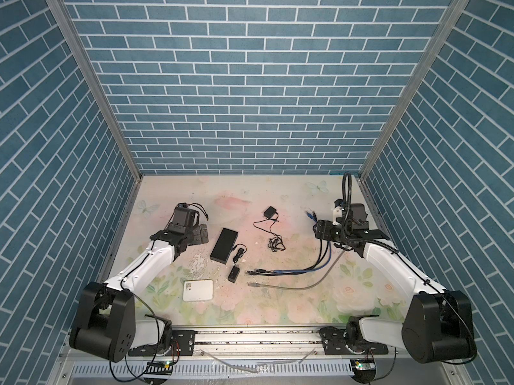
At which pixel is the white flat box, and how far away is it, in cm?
(193, 289), 84.4 cm
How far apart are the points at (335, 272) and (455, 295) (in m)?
0.499
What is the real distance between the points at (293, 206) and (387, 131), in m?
0.533
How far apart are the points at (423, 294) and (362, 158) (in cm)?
89.6
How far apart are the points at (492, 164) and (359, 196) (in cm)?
56.3
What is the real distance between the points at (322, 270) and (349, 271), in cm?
10.6
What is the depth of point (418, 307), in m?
0.420
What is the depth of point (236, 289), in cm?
86.6
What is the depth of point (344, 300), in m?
0.848
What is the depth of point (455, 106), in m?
0.743
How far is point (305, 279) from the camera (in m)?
0.892
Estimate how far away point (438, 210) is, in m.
0.798
